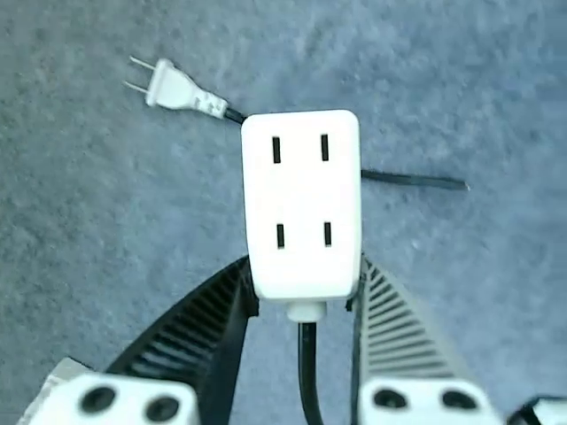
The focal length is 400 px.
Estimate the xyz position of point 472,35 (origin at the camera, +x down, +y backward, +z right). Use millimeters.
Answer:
(-82, -186, 88)

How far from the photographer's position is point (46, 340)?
10.99 inches

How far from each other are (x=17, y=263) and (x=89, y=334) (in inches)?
2.59

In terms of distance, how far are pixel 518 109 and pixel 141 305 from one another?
242 mm

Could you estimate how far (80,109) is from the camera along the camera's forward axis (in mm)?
222

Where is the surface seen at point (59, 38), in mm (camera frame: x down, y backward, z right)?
(-92, -212, -117)

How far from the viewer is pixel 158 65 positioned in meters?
0.209

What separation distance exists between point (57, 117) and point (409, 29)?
7.58 inches

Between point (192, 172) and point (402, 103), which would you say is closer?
point (402, 103)

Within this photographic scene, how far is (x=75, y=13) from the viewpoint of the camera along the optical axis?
0.678 feet

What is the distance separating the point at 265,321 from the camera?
25.2 centimetres

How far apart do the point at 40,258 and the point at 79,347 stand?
0.069 metres

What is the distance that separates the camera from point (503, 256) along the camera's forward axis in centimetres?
21.9

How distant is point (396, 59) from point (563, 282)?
15.2 centimetres

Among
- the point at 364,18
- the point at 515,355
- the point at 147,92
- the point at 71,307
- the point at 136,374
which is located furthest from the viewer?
the point at 71,307

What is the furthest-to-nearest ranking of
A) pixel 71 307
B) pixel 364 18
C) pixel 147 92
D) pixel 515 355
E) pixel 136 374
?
pixel 71 307 > pixel 515 355 > pixel 147 92 > pixel 364 18 > pixel 136 374

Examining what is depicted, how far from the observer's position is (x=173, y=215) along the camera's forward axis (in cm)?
23.6

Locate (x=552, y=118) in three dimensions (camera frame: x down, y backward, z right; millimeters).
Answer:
(-46, -193, 130)

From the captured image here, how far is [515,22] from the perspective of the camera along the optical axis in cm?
18.2

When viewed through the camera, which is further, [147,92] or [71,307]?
[71,307]

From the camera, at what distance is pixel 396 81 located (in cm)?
19.7
